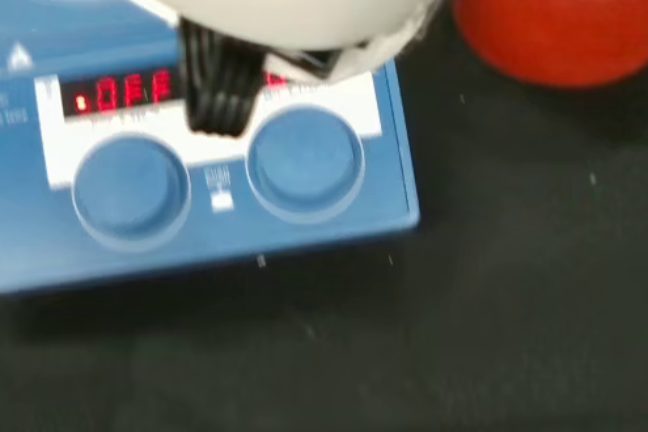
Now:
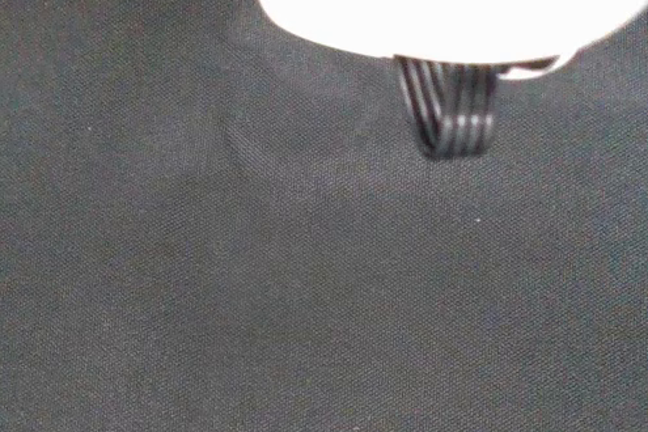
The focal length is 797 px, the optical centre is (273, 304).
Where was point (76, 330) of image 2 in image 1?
out of view
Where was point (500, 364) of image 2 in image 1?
out of view
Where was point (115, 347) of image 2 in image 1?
out of view
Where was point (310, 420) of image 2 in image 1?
out of view
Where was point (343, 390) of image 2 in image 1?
out of view
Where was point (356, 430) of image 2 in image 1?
out of view
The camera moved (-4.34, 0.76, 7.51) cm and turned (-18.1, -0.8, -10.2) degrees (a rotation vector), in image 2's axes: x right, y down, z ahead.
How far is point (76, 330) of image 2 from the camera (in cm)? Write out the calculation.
Match in image 1: out of view, so can't triangulate
Depth ≈ 19.6 cm
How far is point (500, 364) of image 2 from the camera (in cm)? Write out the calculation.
Match in image 1: out of view, so can't triangulate
Depth ≈ 19.4 cm
